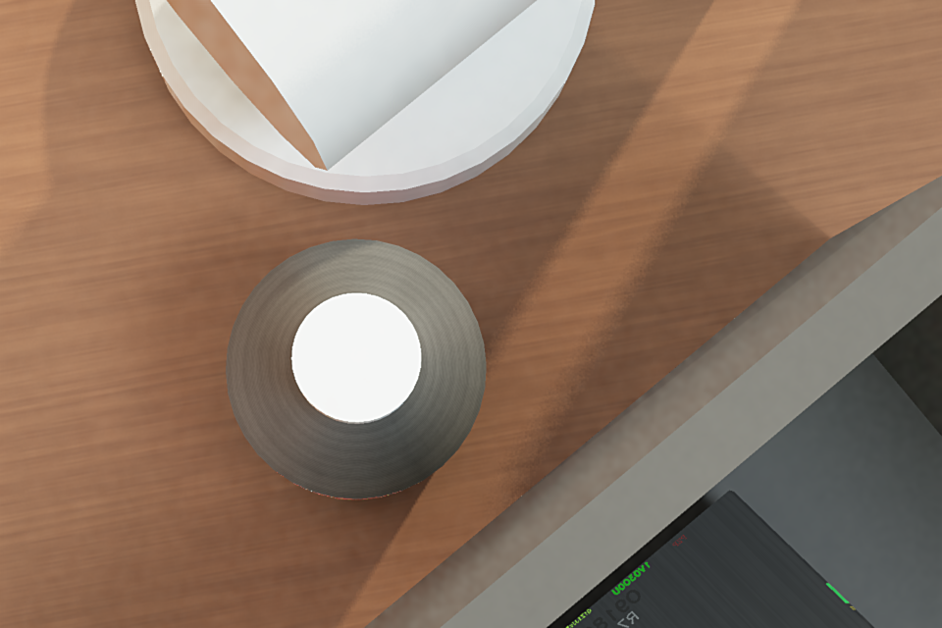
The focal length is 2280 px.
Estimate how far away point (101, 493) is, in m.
0.66
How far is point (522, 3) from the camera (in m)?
0.55
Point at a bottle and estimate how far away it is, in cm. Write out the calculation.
Position in the image: (355, 369)
Opposite edges: (249, 296), (462, 442)
Span in pixels = √((462 − 249)² + (442 − 296)²) = 258 px
True span ≈ 6.5 cm
Depth = focal length × true span ÷ span in pixels = 2280 × 6.5 ÷ 258 = 57.4 cm
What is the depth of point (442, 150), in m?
0.64
